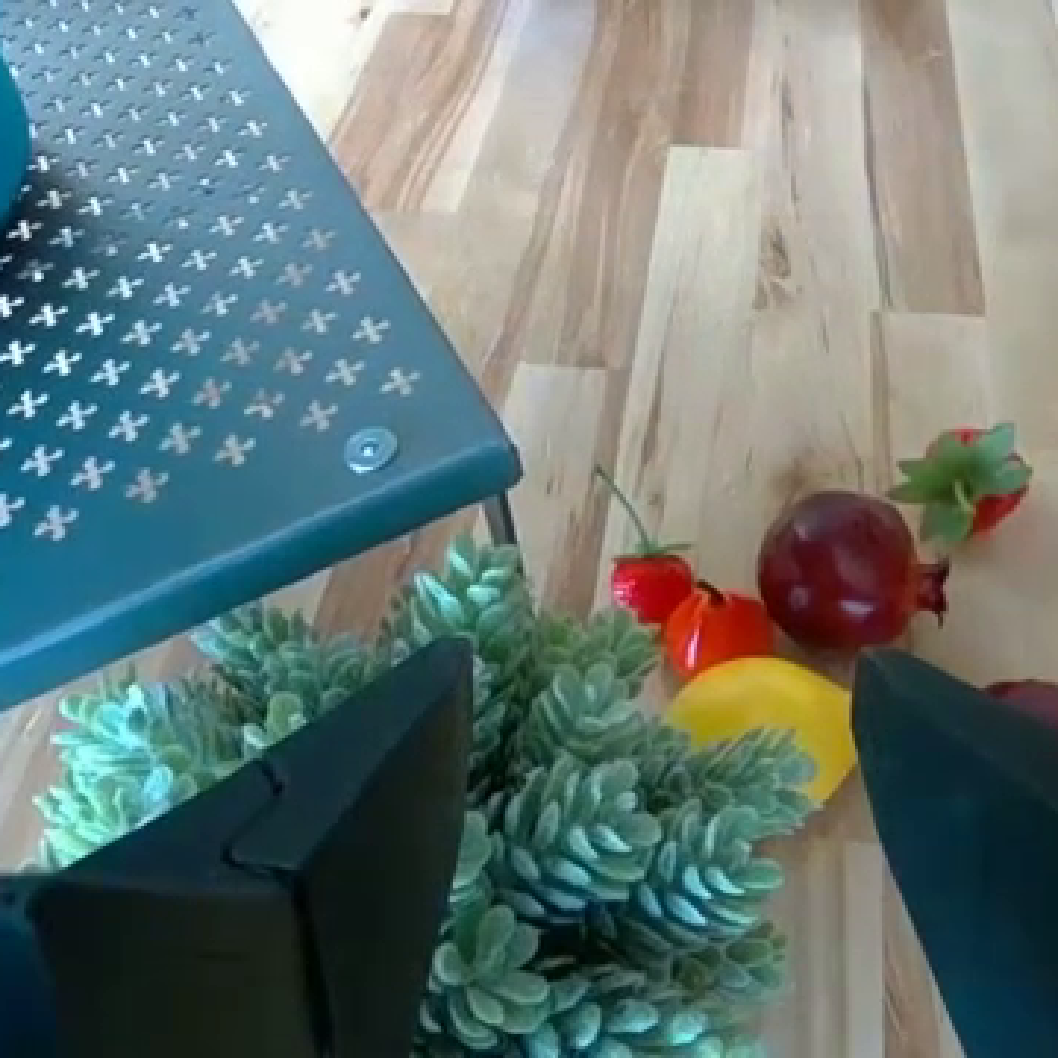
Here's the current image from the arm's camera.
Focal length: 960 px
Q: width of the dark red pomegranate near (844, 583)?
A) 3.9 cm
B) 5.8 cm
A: B) 5.8 cm
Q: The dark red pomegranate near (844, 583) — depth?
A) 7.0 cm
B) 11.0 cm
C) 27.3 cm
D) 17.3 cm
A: C) 27.3 cm
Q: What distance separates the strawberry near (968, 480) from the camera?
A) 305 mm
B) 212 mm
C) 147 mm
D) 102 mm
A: A) 305 mm
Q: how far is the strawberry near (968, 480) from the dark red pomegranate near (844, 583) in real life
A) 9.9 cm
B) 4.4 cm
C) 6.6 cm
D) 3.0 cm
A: C) 6.6 cm
